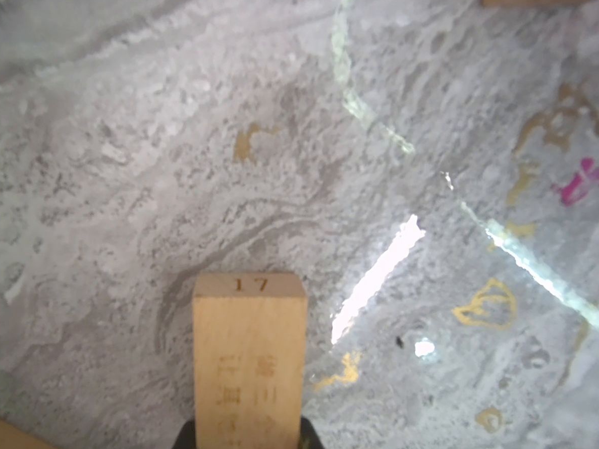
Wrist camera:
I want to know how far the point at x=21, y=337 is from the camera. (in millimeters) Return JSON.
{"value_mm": 76}
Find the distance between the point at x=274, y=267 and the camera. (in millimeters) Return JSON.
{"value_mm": 85}
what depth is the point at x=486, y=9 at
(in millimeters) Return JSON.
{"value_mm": 82}
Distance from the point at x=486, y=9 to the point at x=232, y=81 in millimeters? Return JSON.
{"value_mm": 56}
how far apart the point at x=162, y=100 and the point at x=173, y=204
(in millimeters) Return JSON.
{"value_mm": 22}
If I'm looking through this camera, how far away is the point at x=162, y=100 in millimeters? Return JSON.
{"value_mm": 72}
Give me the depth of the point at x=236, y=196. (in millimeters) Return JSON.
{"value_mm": 80}
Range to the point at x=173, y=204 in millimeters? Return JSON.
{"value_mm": 77}
